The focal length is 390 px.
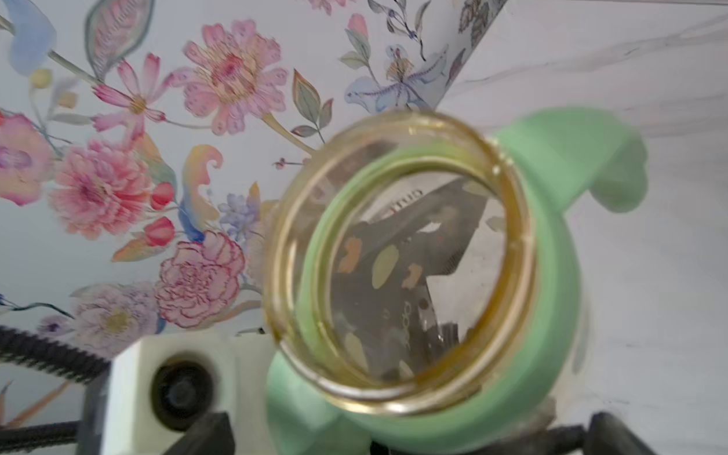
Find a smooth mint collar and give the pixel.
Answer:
[541, 366]

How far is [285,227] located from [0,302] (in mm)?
628

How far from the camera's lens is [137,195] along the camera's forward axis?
1.863ft

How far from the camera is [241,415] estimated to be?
0.13 meters

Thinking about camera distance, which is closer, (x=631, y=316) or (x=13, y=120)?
(x=631, y=316)

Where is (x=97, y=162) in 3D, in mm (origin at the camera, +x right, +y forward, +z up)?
(-331, 527, 77)

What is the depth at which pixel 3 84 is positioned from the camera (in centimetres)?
45.6

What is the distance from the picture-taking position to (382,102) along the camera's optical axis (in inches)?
28.08

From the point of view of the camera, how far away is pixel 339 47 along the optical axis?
630 millimetres

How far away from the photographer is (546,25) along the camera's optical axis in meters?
0.62

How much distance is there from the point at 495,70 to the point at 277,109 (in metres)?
0.38

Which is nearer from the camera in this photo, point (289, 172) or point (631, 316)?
point (631, 316)

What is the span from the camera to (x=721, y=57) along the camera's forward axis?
429 mm

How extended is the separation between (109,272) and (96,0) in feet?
1.07

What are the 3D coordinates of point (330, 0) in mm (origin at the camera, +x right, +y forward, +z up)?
(-48, 591, 321)

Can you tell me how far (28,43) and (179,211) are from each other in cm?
23.9

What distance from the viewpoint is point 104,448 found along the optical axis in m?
0.10

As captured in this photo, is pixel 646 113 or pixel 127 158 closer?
pixel 646 113
